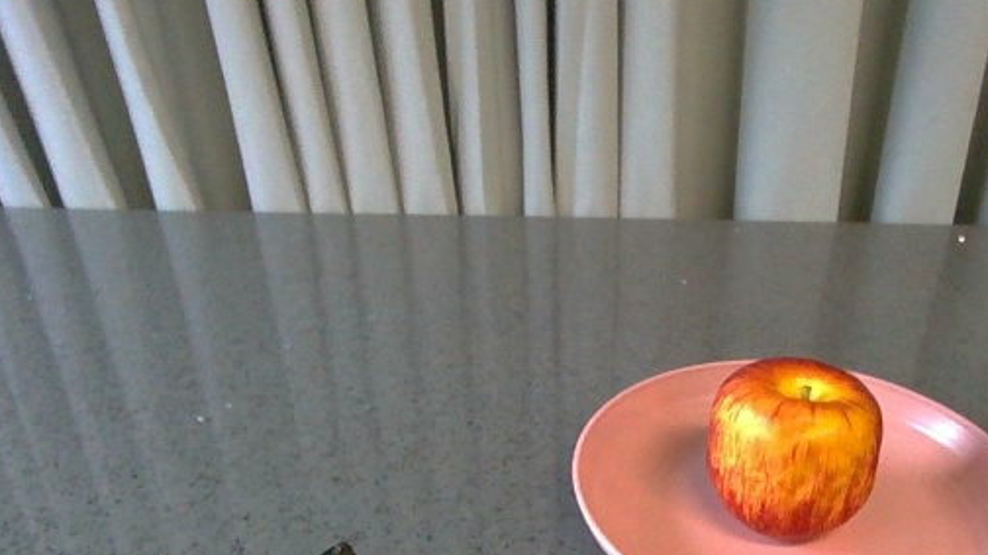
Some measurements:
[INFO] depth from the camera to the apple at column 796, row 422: 293 mm
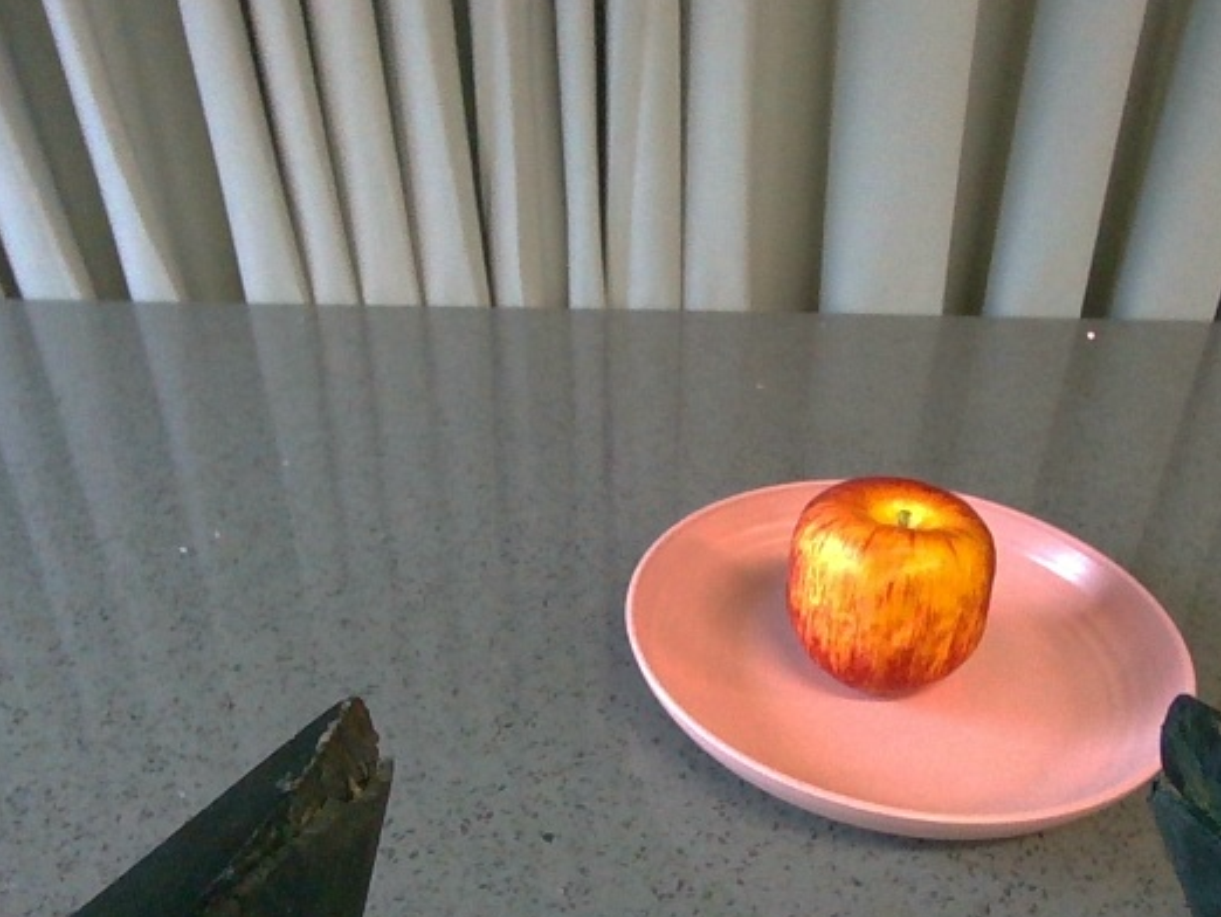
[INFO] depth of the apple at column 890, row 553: 295 mm
